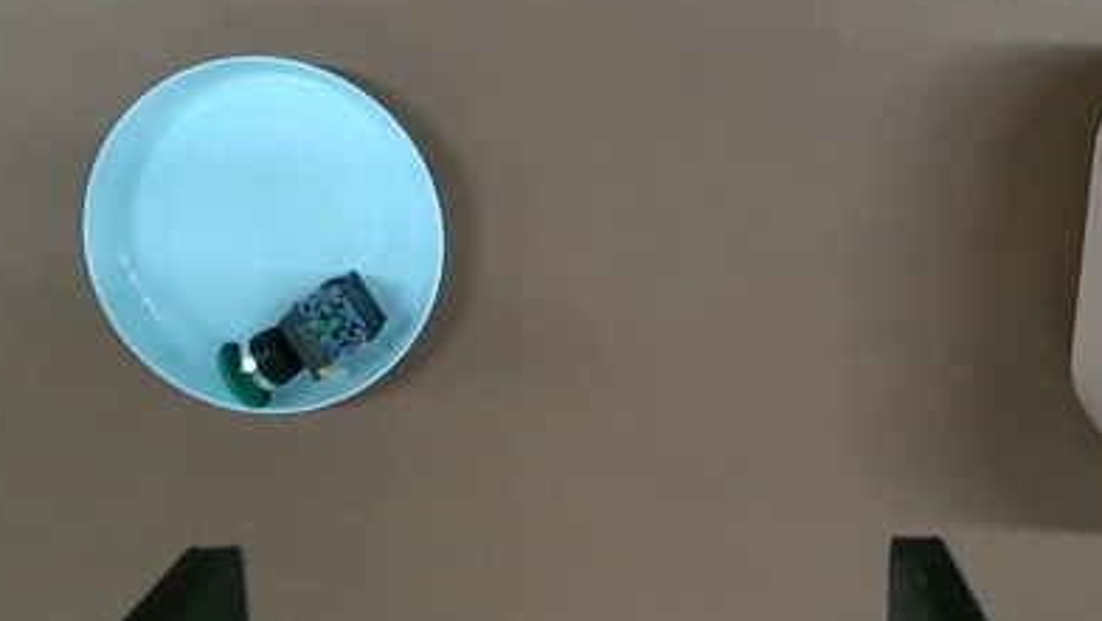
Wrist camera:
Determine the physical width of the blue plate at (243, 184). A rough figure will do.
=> About 19cm
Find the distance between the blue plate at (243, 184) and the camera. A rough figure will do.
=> About 56cm
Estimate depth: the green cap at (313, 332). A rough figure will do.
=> About 54cm
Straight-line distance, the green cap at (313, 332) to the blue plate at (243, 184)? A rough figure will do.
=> About 9cm
